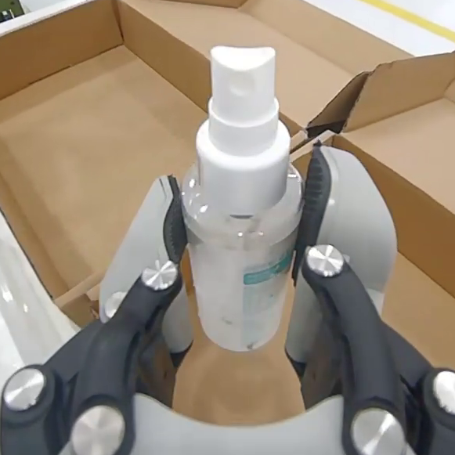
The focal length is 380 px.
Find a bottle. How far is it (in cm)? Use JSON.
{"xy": [241, 194], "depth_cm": 10.0}
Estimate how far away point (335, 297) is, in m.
0.08
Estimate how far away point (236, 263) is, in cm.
11.1
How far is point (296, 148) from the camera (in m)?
0.28
